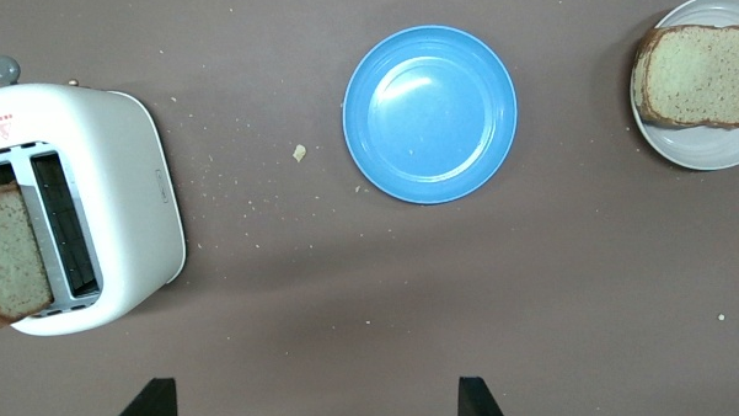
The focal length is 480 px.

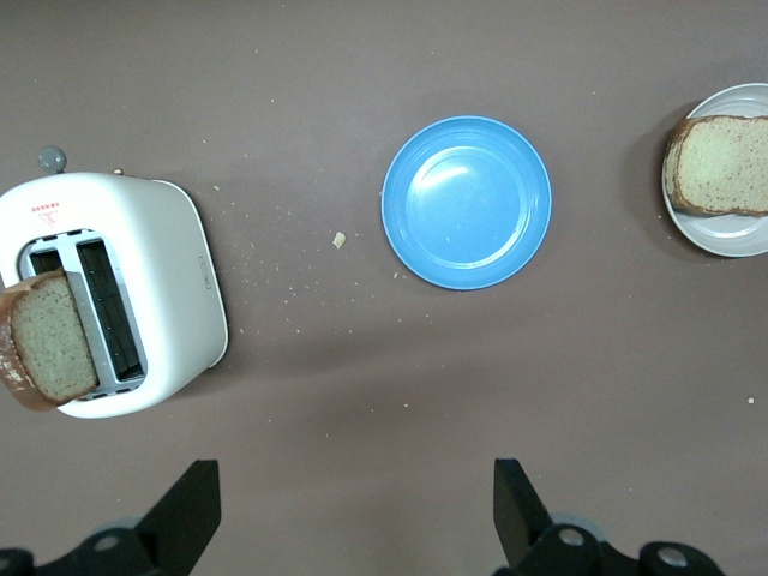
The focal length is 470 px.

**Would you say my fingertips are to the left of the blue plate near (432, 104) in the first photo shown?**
yes

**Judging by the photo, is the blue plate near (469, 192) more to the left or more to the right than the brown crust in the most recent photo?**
right

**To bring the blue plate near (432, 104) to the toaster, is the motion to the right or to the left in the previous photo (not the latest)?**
left

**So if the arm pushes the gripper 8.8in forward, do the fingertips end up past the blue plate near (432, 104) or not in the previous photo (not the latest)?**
no

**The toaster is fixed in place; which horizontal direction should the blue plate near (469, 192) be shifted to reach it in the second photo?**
left

